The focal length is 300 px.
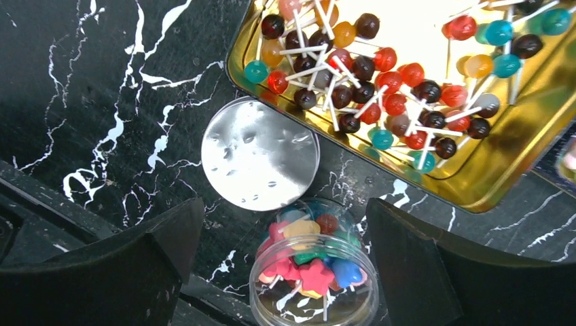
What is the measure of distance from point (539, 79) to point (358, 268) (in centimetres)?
16.2

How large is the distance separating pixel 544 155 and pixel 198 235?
18.2 centimetres

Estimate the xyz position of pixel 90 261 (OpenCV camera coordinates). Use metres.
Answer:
(-0.048, 0.023, 0.070)

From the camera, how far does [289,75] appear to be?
186 millimetres

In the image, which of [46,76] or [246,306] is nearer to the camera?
[46,76]

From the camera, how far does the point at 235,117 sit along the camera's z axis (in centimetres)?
19.7

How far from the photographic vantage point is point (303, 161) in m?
0.205

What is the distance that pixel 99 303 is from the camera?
2.67 inches

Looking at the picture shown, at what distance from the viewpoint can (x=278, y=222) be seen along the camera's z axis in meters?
0.211

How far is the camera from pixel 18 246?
26.3cm

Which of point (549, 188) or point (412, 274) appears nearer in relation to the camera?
point (412, 274)

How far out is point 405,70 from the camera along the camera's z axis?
7.09 inches

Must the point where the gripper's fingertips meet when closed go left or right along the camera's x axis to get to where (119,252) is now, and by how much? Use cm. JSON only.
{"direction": "left", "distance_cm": 4.4}

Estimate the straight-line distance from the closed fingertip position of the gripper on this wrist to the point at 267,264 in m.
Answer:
0.053

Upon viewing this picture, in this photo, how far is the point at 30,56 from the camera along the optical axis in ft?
0.654

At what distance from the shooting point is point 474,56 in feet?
0.577

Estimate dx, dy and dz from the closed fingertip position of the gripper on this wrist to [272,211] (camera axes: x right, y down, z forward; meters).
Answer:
(-0.011, 0.017, 0.084)

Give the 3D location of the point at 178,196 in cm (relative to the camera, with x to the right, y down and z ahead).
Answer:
(-8.7, 2.4, 23.3)

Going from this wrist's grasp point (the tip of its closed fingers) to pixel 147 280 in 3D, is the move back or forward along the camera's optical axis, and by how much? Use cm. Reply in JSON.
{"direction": "back", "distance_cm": 5.8}

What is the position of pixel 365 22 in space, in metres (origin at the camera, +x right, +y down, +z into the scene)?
(0.044, -0.083, 0.168)

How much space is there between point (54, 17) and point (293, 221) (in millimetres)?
208

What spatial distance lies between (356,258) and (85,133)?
0.213 metres

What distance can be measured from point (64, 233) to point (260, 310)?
0.635 feet

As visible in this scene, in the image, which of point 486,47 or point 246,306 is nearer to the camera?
point 486,47

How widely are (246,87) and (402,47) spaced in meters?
0.101

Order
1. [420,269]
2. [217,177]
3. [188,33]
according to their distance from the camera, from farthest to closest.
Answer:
1. [217,177]
2. [188,33]
3. [420,269]

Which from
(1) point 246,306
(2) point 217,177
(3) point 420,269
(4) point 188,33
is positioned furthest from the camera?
(1) point 246,306
